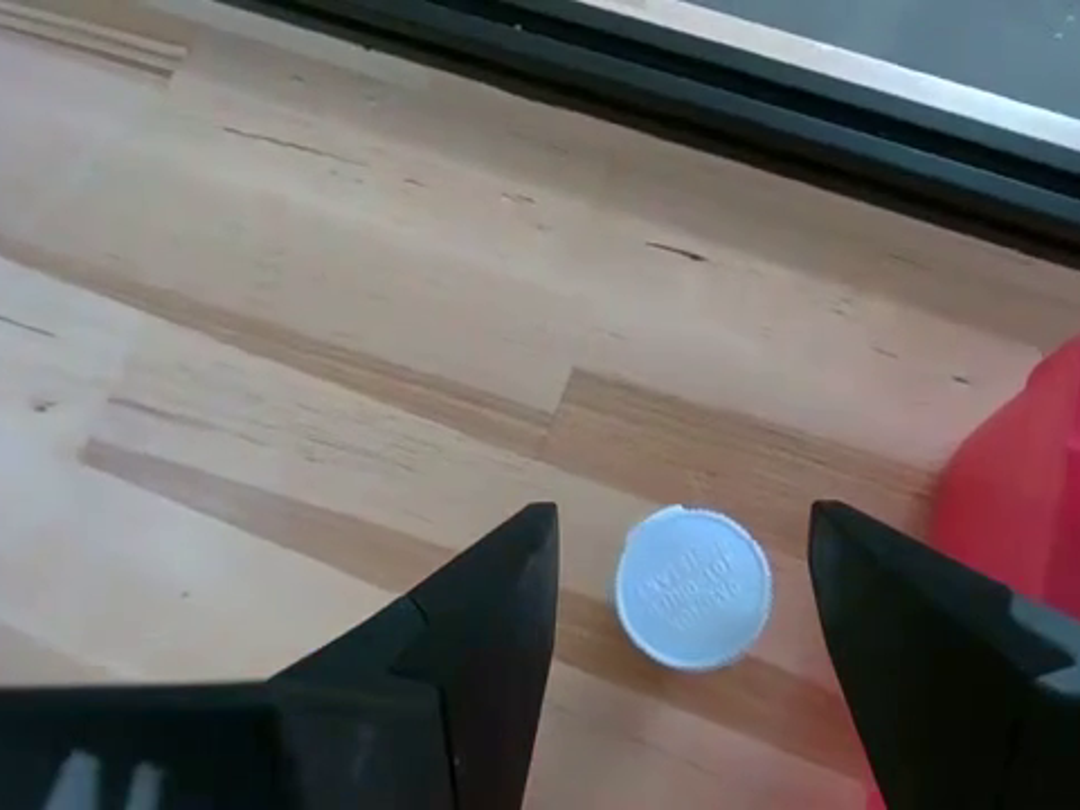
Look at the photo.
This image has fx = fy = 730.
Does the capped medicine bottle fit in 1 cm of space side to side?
no
